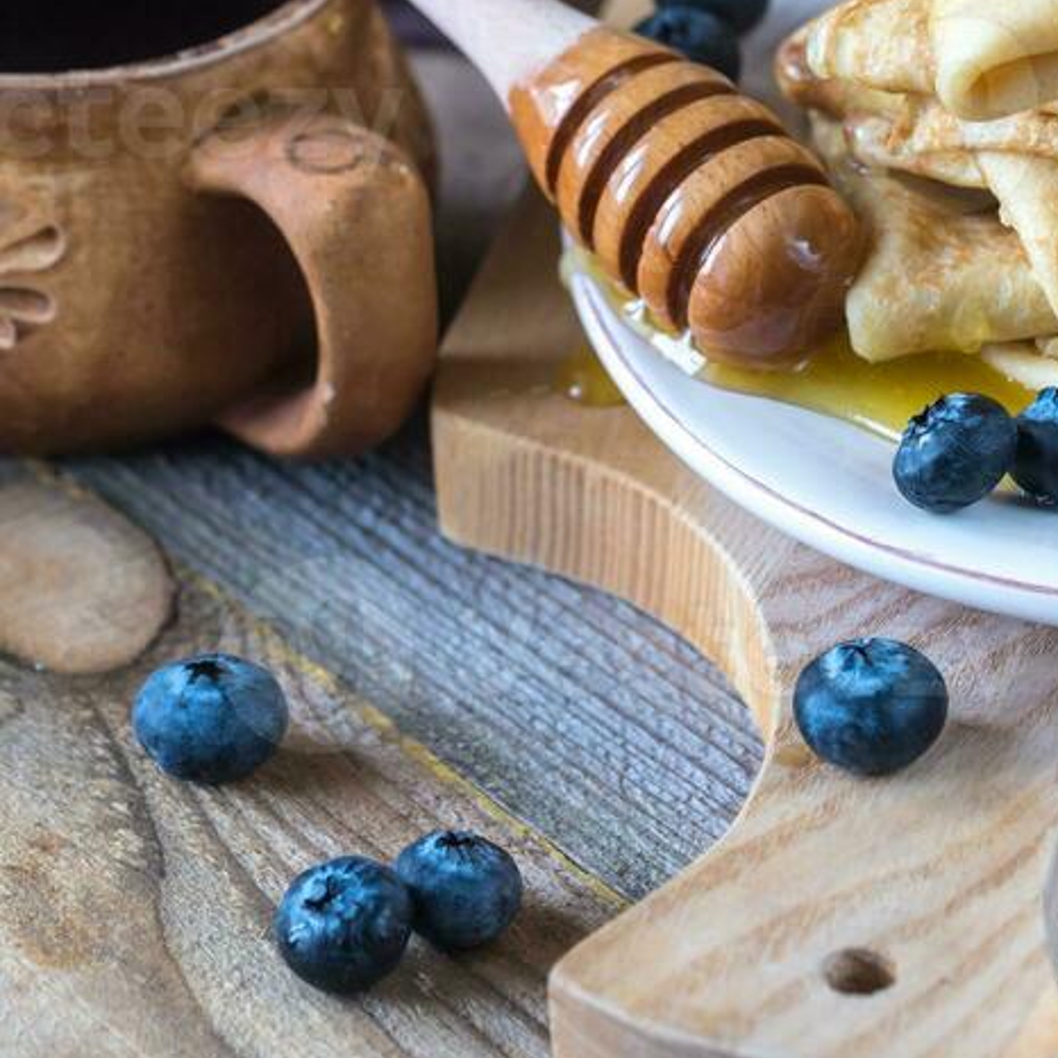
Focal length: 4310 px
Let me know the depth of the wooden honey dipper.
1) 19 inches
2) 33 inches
1)

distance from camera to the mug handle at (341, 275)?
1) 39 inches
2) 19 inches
2)

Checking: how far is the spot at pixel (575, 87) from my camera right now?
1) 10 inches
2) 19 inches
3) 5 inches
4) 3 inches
2)

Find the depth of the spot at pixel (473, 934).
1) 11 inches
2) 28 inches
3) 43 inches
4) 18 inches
4)

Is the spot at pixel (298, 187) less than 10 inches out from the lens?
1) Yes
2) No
2)

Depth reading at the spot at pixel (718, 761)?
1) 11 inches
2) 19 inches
2)

